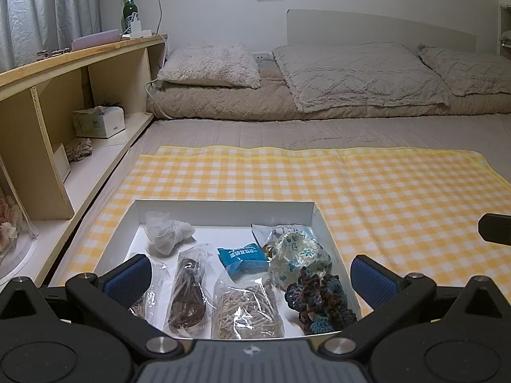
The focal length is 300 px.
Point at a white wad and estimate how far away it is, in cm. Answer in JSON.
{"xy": [167, 233], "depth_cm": 43.5}
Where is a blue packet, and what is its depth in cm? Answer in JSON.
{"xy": [242, 258], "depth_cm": 41.9}
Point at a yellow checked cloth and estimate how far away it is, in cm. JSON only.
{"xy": [393, 191], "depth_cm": 62.0}
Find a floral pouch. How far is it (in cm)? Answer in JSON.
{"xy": [298, 256], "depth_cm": 39.3}
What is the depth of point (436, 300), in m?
0.079
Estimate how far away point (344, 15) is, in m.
1.228
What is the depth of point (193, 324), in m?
0.317
